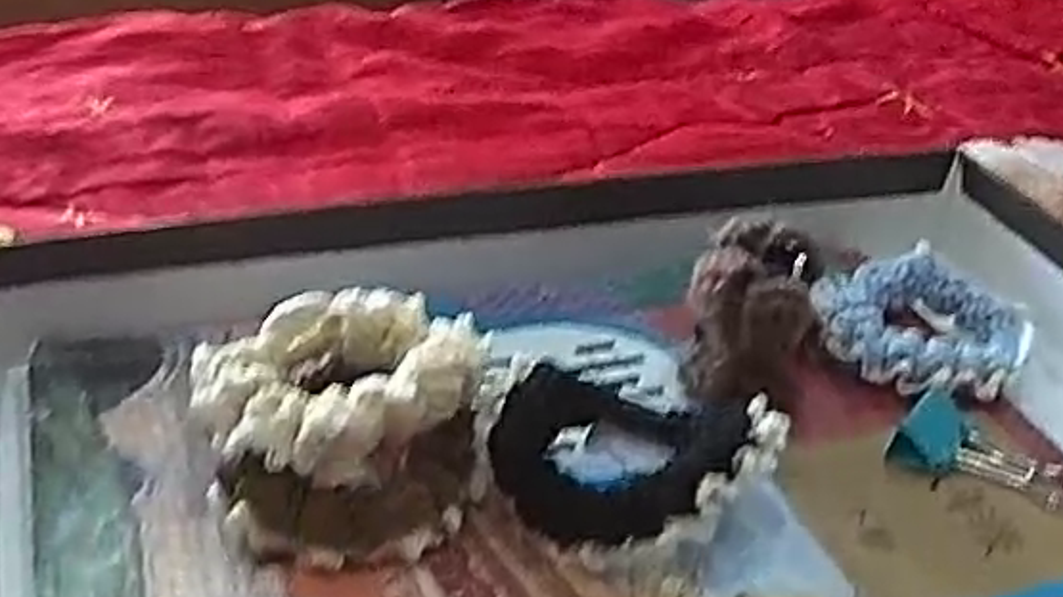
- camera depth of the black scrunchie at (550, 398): 0.336 m.
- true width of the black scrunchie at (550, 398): 0.051 m.
